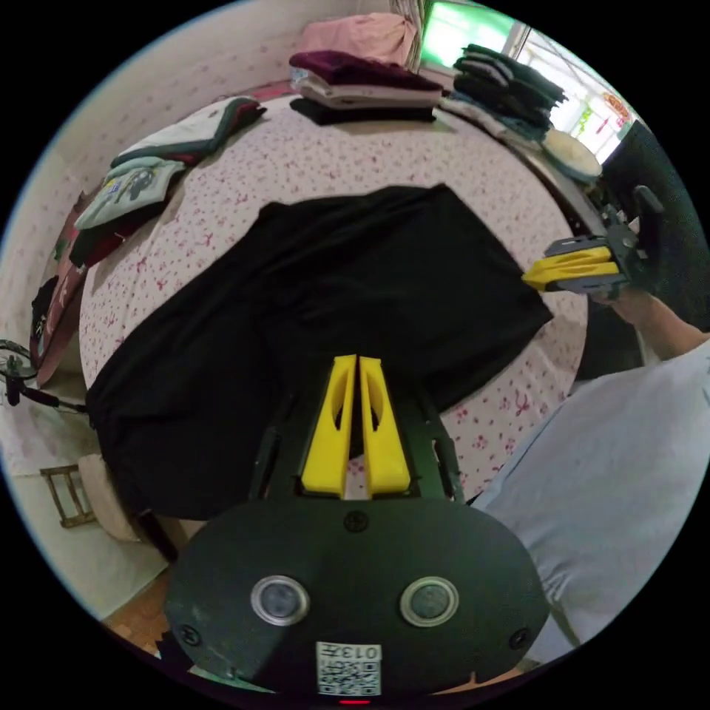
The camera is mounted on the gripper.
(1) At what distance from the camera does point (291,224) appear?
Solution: 9.4 inches
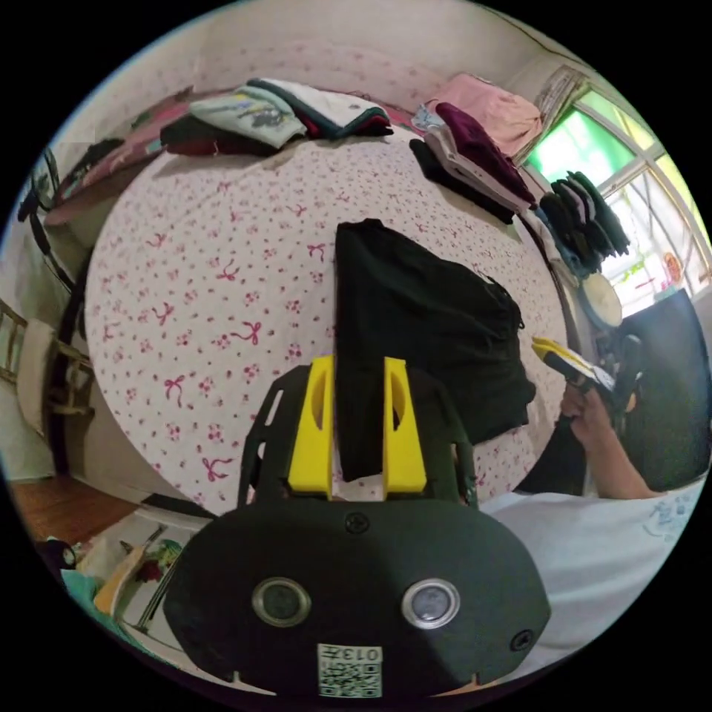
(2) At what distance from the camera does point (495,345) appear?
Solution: 12.7 inches
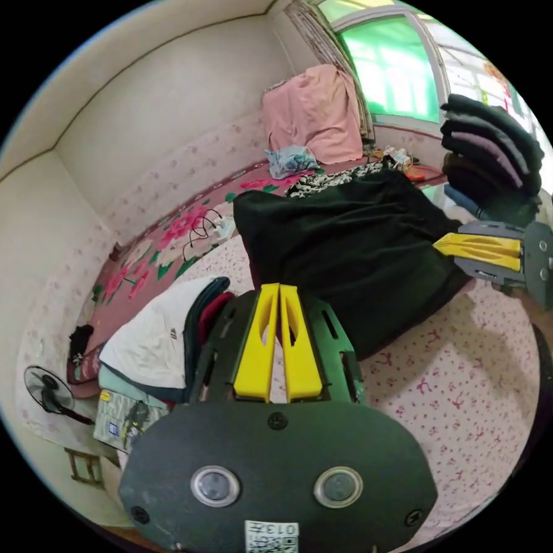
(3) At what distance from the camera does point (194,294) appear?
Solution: 16.5 inches
